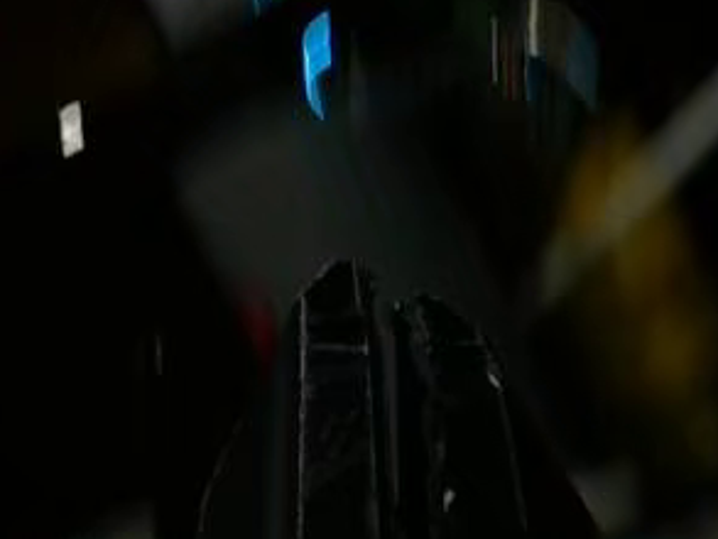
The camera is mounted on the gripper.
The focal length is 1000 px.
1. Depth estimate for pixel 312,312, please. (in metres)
0.090 meters
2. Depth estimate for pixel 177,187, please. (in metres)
0.491 meters
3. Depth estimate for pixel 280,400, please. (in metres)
0.080 meters
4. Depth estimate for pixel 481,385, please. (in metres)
0.081 meters
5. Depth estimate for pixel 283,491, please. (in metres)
0.073 meters
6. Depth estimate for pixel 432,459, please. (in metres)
0.075 meters
